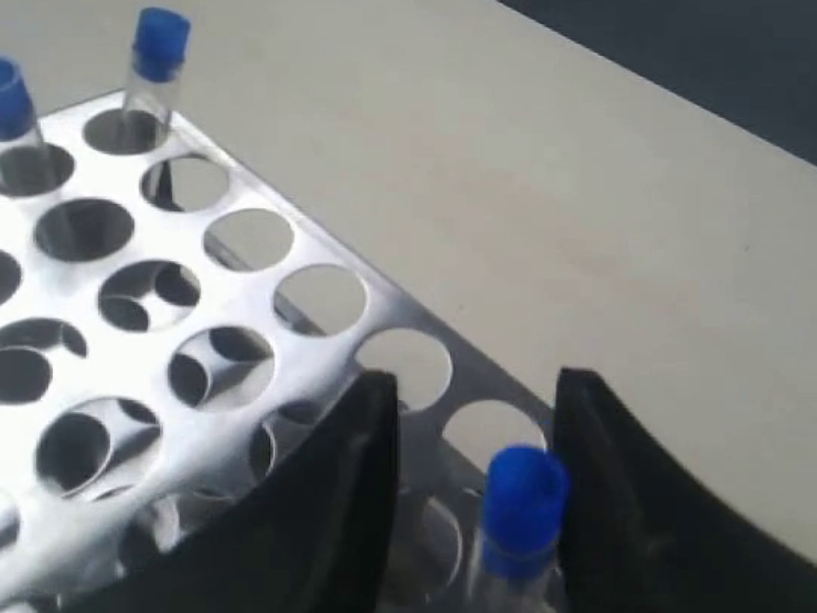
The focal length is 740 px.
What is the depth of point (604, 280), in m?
0.318
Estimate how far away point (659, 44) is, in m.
0.773
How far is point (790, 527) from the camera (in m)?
0.244
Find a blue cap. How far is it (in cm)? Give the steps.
Location: (162, 29)
Opposite edges: (153, 80), (166, 9)
Size in pixels = sqrt((166 - 153)**2 + (80 - 9)**2) = 72 px
True size ~ 1.8 cm
Depth = focal length * true size / size in pixels = 740 * 1.8 / 72 = 18.5 cm
